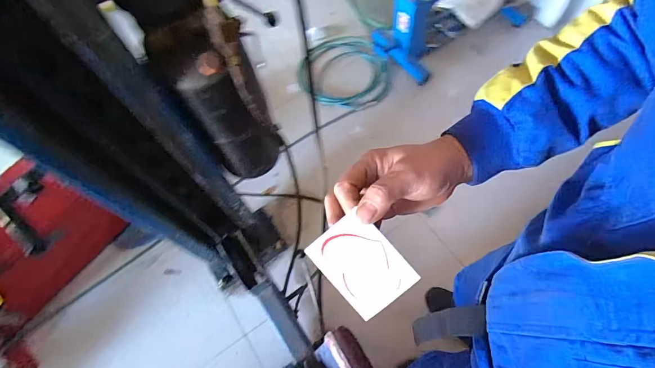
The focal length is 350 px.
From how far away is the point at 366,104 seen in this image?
174.0 cm

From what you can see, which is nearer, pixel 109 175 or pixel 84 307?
pixel 109 175

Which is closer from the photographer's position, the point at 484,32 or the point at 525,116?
the point at 525,116

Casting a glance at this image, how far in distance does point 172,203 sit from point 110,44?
1.345ft

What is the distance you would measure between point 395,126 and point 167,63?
4.376 ft

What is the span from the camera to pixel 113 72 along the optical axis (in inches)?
19.60

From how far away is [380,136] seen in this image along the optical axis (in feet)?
5.643

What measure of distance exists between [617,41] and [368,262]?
29.2 centimetres

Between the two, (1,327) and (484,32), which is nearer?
(1,327)

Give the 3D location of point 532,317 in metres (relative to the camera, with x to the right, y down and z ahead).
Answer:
(0.151, 0.099, 0.260)

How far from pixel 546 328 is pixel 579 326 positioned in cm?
3.0

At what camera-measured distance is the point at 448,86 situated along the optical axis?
6.018 feet

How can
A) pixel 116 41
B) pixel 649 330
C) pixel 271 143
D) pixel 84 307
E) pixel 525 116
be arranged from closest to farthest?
pixel 649 330 → pixel 525 116 → pixel 116 41 → pixel 271 143 → pixel 84 307

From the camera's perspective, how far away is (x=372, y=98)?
5.740ft

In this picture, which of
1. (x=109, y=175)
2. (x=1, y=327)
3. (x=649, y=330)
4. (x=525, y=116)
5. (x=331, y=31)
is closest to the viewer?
(x=649, y=330)

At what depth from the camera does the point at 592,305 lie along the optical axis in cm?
21.4

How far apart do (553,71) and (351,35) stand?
1.867 meters

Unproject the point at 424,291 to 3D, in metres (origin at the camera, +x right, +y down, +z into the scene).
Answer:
(0.369, 0.410, 1.343)

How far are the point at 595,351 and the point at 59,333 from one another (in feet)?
5.182

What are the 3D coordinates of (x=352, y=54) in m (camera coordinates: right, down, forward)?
(0.133, -0.688, 1.875)

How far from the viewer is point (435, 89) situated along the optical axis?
1.826m

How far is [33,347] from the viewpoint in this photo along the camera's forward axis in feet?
3.905

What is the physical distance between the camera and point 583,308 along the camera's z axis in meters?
0.218
